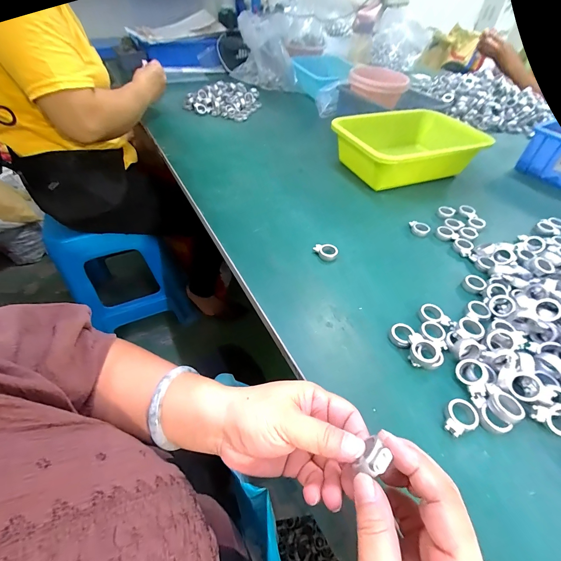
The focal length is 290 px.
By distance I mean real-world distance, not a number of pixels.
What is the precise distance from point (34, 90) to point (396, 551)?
2.353ft

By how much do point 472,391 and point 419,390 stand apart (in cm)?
4.7

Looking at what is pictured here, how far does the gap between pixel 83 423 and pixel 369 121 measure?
673 mm

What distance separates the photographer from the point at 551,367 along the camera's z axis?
0.956 ft

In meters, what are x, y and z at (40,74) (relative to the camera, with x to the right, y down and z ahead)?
(-0.366, -0.314, 0.435)

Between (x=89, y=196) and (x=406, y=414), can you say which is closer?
(x=406, y=414)

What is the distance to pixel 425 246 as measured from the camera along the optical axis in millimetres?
438

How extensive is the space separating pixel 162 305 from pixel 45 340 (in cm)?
82.3

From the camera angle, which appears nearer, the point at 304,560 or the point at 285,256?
the point at 285,256

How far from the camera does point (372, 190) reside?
54.4 cm

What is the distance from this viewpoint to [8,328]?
216 millimetres

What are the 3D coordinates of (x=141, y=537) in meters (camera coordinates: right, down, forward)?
(-0.079, 0.145, 0.161)

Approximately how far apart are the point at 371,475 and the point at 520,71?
4.787ft

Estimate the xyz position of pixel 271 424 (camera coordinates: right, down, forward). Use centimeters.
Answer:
(-0.6, 9.9, 19.6)

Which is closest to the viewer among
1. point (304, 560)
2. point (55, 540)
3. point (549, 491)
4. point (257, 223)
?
point (55, 540)

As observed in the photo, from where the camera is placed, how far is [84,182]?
63.8 centimetres

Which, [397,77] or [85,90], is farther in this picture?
[397,77]

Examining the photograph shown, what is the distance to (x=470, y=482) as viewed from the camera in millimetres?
231

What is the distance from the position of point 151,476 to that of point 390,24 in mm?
1532

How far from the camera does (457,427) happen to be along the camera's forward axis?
250 millimetres

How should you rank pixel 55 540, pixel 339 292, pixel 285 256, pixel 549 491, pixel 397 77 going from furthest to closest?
pixel 397 77 > pixel 285 256 > pixel 339 292 > pixel 549 491 > pixel 55 540

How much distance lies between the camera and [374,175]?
501 millimetres

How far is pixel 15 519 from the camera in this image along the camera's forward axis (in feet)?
0.432
